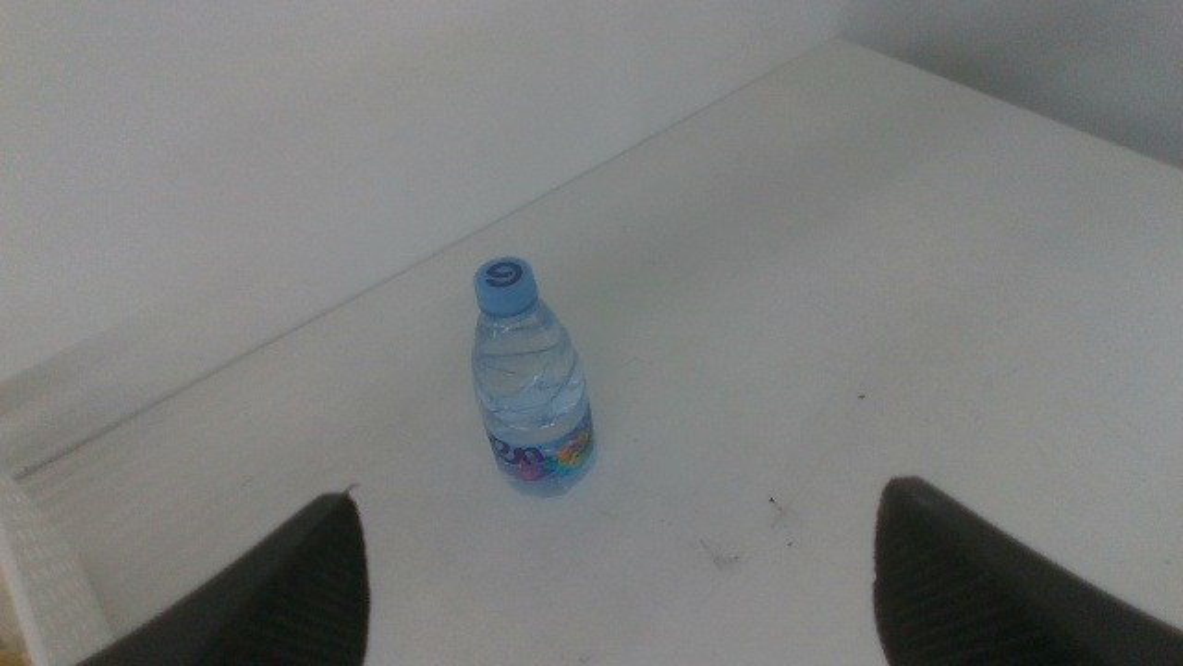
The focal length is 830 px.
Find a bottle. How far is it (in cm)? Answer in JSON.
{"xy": [527, 370], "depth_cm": 44.5}
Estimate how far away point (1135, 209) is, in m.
0.638
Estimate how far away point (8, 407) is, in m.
0.558
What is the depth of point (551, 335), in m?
0.453
